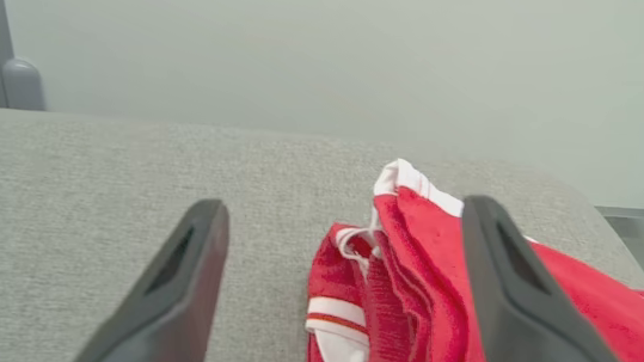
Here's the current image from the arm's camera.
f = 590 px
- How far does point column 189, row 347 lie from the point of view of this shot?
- 0.087 m.
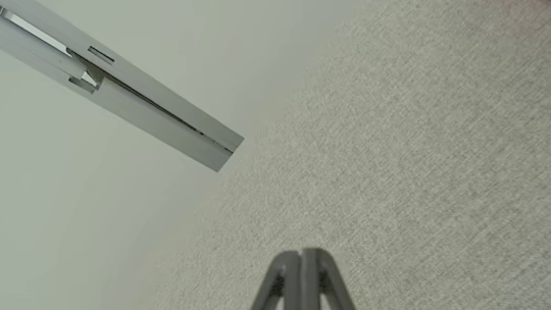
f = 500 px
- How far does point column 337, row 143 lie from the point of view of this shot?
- 0.305 m.
